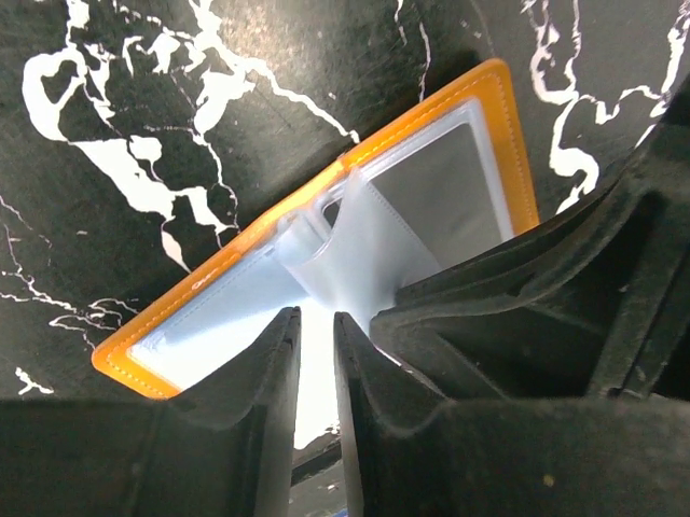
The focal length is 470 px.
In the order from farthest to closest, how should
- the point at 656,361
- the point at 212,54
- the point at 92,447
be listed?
the point at 212,54
the point at 656,361
the point at 92,447

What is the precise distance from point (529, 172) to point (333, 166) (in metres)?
0.087

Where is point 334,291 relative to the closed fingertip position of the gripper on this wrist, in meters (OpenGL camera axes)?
(0.006, 0.008, -0.009)

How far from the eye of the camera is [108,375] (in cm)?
16.0

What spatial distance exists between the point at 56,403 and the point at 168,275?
0.120 metres

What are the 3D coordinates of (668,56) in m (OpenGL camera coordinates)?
(0.122, 0.076, -0.181)

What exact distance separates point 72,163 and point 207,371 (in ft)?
0.285

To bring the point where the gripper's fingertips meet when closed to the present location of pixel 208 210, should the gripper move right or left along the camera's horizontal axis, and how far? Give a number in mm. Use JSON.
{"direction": "left", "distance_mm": 31}

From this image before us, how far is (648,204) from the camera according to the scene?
7.9 centimetres

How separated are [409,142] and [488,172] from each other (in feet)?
0.117

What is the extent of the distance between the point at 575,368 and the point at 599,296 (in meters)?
0.025

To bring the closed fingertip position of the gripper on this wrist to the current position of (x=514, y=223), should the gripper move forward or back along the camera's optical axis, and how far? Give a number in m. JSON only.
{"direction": "forward", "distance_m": 0.039}

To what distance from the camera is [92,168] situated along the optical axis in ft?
0.388

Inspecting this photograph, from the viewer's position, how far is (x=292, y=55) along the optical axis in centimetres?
12.3

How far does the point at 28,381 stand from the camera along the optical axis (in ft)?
0.487

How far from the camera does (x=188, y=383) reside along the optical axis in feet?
0.559

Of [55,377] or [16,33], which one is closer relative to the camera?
[16,33]

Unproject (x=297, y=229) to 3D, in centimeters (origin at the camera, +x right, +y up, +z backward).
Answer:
(-1.5, 0.9, -14.4)

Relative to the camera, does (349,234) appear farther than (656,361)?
Yes

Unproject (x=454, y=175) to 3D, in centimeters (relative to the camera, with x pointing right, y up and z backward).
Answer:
(3.7, 2.8, -16.0)

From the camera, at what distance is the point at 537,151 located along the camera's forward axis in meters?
0.182

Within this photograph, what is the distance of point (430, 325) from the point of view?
0.499 ft

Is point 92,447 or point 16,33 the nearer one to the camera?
point 92,447

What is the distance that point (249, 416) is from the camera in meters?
0.064

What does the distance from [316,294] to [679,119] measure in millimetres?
107

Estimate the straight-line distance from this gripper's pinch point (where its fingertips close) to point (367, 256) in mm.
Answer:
27

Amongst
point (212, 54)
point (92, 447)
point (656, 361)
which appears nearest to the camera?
point (92, 447)
